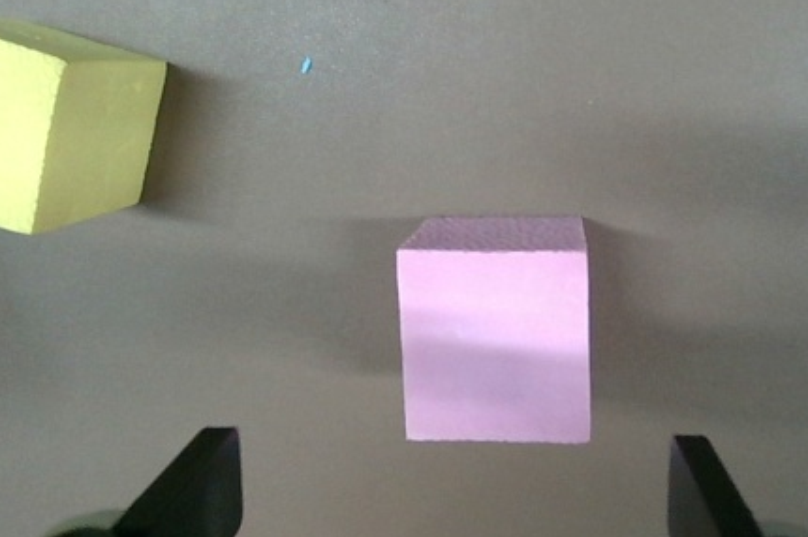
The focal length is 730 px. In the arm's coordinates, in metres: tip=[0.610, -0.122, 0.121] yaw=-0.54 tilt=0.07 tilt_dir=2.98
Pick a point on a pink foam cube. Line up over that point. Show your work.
Pink foam cube: pixel (497, 329)
Spot straight below the gripper: (482, 367)
Error right in the image: about 0.004 m
Error up in the image: about 0.012 m
Image right, in the arm's axes = (cos(yaw), sin(yaw)) = (cos(-0.54), sin(-0.54)) = (0.858, -0.514)
Image up, in the arm's axes = (-sin(yaw), cos(yaw)) = (0.514, 0.858)
Move = error right * image right + error up * image up = 0.004 * (0.858, -0.514) + 0.012 * (0.514, 0.858) = (0.010, 0.008) m
Goal = tip + move = (0.610, -0.122) + (0.010, 0.008) = (0.620, -0.114) m
Length of the move = sqrt(0.010^2 + 0.008^2) = 0.013 m
Already lined up (within 0.02 m)? 0.013 < 0.02, so yes
